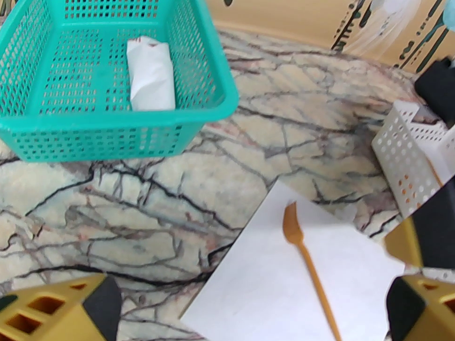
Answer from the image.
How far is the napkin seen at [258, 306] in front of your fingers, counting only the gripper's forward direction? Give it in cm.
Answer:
Something like 10.3 centimeters.
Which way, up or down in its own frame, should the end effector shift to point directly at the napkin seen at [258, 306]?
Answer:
The gripper should go down.
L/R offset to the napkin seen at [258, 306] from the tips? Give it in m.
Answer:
That's 0.013 meters to the right.
